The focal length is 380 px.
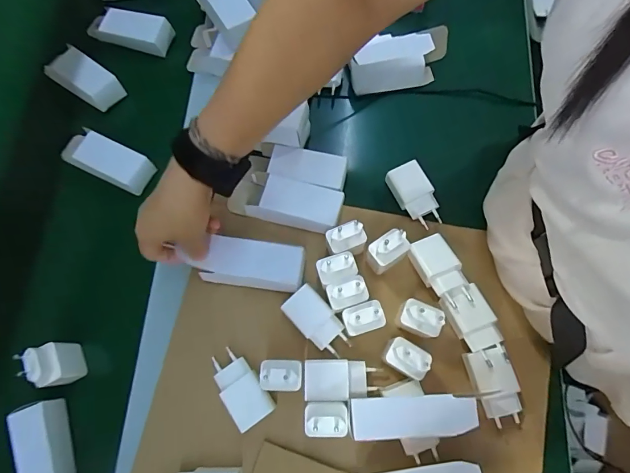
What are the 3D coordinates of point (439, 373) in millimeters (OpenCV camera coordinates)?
(132, 146, 405)

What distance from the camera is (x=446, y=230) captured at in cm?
44.8

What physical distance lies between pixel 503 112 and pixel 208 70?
0.396 metres

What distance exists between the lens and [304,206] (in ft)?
1.409

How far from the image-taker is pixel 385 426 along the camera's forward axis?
0.324m

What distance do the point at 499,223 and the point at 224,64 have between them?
1.280 ft

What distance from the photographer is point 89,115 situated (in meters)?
0.557

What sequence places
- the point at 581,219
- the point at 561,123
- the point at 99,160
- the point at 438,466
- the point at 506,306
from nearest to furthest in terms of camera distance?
1. the point at 561,123
2. the point at 581,219
3. the point at 438,466
4. the point at 506,306
5. the point at 99,160

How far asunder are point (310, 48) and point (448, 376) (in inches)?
13.57

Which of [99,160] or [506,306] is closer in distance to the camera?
[506,306]

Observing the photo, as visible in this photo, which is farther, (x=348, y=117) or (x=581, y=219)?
(x=348, y=117)

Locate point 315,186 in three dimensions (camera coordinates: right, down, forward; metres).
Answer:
(0.000, -0.057, 0.434)

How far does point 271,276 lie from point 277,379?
0.356 feet

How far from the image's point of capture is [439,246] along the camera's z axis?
40.8 centimetres

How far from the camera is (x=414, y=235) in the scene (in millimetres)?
445

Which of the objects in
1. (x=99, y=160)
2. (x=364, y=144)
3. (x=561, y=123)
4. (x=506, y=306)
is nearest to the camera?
(x=561, y=123)

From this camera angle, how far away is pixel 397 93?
1.641 feet

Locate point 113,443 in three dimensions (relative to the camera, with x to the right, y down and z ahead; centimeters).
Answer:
(-24.2, 24.9, 45.7)

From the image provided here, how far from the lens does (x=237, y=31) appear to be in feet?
1.524

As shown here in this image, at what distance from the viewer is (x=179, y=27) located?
569mm

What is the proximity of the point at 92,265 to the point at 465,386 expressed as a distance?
1.462 ft

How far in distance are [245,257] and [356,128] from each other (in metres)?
0.248

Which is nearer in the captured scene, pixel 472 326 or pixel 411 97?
pixel 472 326
